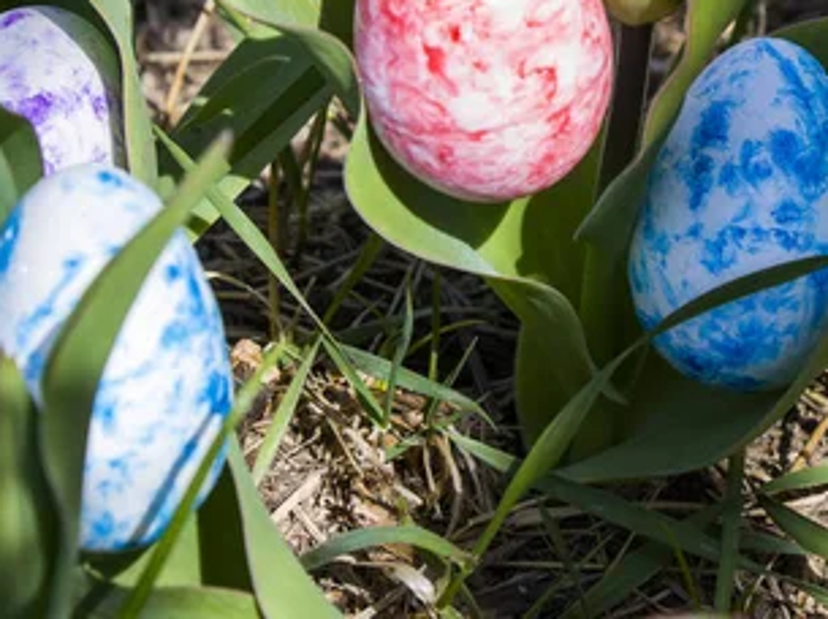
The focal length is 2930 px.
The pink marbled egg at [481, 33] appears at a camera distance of 48.5 centimetres.
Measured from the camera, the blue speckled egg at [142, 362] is 45.8 centimetres away.
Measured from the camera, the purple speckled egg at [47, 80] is 51.0 centimetres away.
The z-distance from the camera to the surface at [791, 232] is 49.7 centimetres.
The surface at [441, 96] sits 48.9 centimetres from the camera.
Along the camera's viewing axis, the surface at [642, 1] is 51.3 centimetres out.
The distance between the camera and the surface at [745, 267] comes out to 49.9 centimetres.
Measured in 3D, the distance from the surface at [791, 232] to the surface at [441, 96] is 6.4 centimetres.
